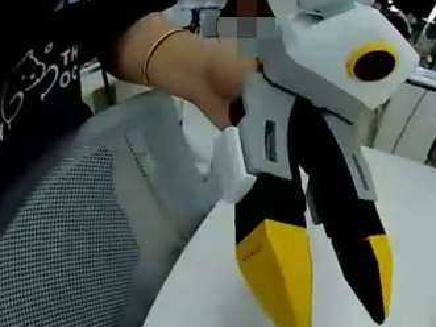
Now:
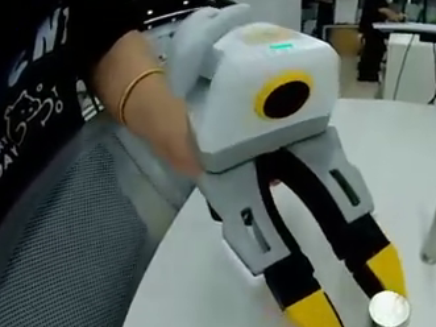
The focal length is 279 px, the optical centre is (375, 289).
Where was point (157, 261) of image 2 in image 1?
[157, 311]
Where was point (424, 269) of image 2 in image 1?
out of view
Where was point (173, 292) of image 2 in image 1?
out of view
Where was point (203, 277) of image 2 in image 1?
out of view
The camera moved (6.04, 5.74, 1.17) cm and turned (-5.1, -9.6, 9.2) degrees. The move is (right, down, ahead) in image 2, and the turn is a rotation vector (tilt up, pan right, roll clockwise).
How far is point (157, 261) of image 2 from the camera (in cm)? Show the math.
Match in image 1: (157, 311)
Lens distortion: too large to triangulate
Depth by eye ≈ 21.4 cm
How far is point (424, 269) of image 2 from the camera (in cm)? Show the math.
Match in image 1: out of view, so can't triangulate
Depth by eye ≈ 22.7 cm
